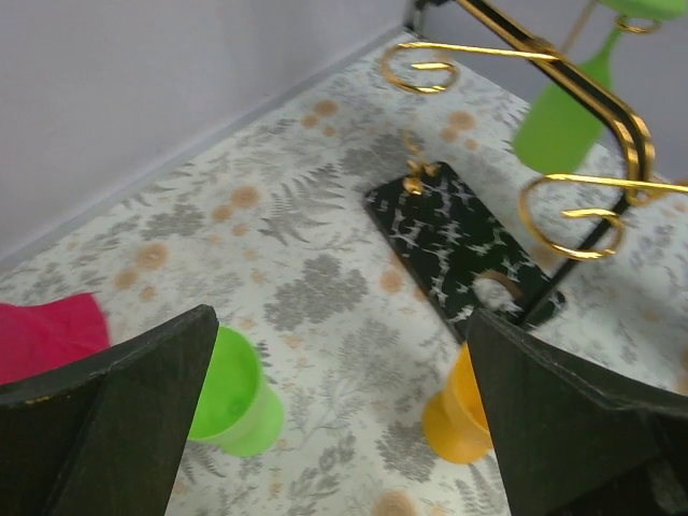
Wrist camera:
1. Which is the far one, the spot at (109, 457) or the spot at (477, 486)?
The spot at (477, 486)
2. Along the viewing direction, how far away is the spot at (335, 45)?
29.2 in
3. How far does the camera sit from the spot at (252, 221)?
22.3 in
4. Between the spot at (441, 268) and the spot at (109, 457), how far is it?
18.1 in
5. What is the depth value of the spot at (239, 301)?
20.0 in
